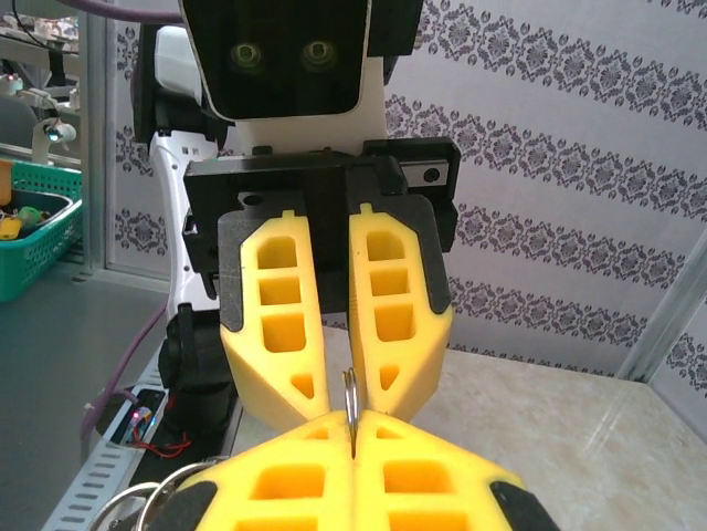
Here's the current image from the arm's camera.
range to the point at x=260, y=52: 0.111 m.
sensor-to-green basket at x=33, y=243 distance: 0.556 m.
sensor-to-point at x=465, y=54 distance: 0.615 m.
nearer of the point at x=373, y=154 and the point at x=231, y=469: The point at x=231, y=469.
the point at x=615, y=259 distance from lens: 0.764 m.
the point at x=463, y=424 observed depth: 0.581 m.
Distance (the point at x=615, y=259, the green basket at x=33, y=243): 0.903 m.
